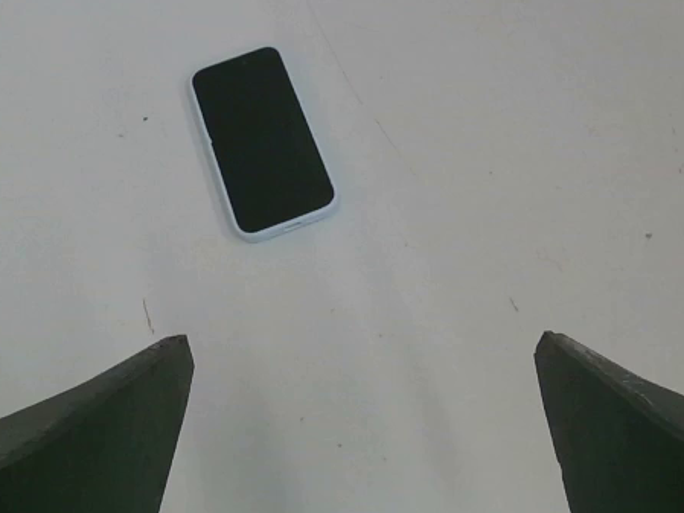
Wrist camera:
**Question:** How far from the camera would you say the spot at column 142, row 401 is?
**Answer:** 12.4 cm

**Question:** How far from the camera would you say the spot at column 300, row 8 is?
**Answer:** 49.2 cm

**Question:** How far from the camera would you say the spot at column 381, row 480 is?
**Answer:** 34.7 cm

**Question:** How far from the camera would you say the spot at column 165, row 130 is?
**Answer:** 45.7 cm

